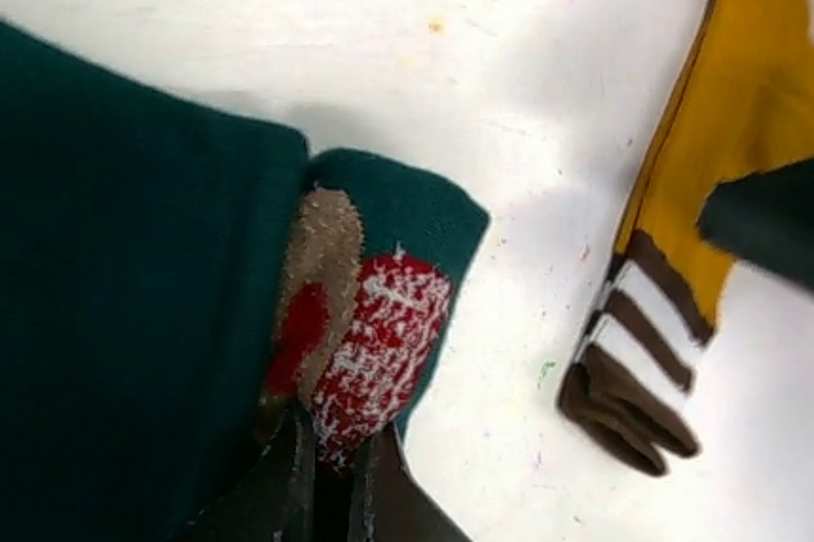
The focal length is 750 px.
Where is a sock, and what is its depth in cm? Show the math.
Location: (386, 235)
Opposite edges: (313, 421), (409, 169)
Apparent size = √((409 − 313)² + (421 − 169)²) = 270 px
True size ≈ 5.0 cm
Distance from the camera = focal length × true size / apparent size = 750 × 5.0 / 270 = 13.9 cm
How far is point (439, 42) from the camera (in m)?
0.179
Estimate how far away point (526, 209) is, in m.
0.213
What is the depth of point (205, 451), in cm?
14.6
